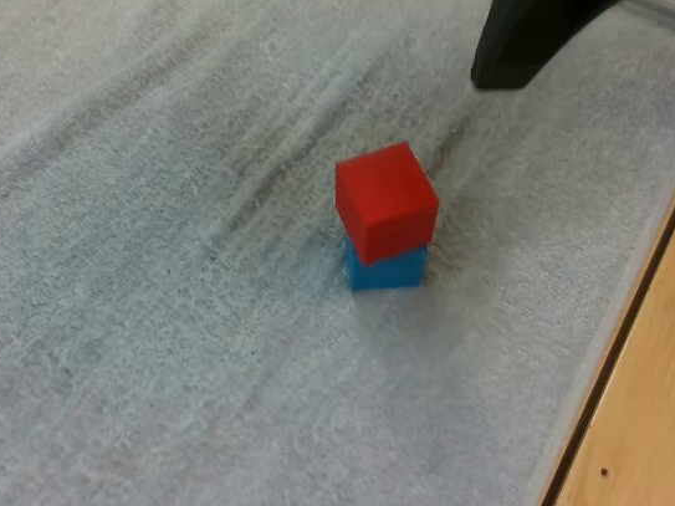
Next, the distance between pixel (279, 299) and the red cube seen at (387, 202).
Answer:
About 11.1 centimeters apart.
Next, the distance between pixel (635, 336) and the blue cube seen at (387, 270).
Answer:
About 14.9 centimeters apart.
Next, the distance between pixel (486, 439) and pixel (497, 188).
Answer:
About 18.2 centimeters apart.
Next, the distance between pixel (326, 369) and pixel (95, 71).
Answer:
About 31.1 centimeters apart.
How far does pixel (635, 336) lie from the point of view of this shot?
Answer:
Close to 43.6 centimeters.
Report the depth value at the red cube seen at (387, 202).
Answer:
Close to 38.6 centimeters.
